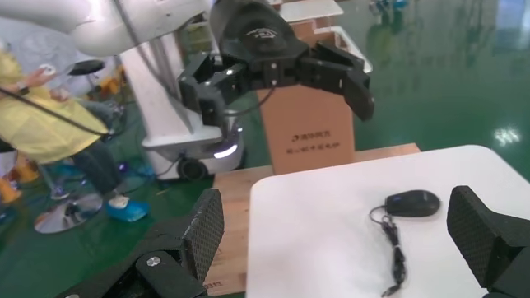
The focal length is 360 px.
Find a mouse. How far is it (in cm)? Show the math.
Position in the image: (416, 202)
Edge pixels: (385, 203), (440, 203)
Apparent size = 440 - 385 = 55 px
True size ~ 10.1 cm
Depth = focal length * true size / apparent size = 360 * 10.1 / 55 = 66.1 cm
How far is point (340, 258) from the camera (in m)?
0.589
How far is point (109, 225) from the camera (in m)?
2.077
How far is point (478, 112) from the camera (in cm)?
231.9
